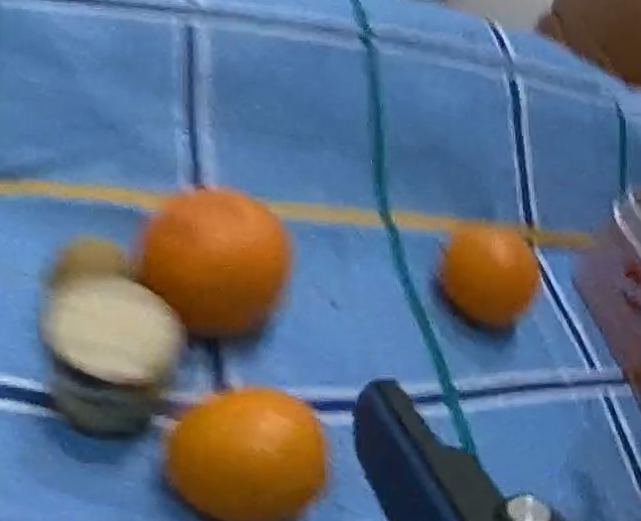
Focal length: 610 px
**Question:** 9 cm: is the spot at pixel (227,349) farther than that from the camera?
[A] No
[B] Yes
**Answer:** B

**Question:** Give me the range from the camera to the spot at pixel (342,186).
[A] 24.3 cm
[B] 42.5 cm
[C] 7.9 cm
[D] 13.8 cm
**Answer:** A

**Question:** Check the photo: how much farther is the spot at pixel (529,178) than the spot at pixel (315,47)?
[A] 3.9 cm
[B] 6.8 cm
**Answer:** A

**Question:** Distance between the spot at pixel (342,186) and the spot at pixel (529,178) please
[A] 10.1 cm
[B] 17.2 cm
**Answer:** A

